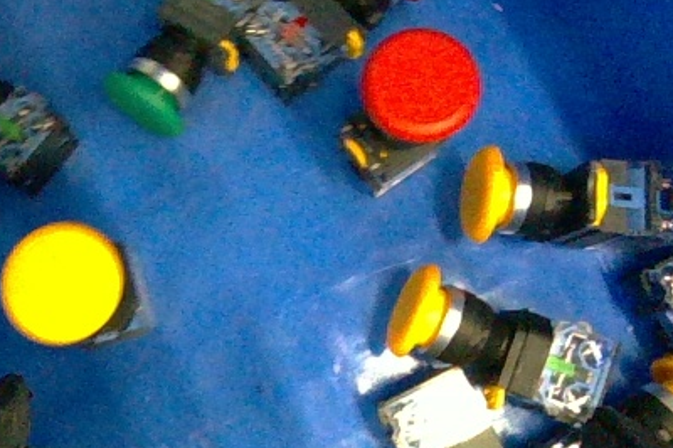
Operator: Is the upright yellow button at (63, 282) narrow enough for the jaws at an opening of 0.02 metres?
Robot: No.
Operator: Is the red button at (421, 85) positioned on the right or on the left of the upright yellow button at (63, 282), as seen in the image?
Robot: Right.
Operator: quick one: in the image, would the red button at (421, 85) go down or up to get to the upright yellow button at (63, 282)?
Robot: Down.
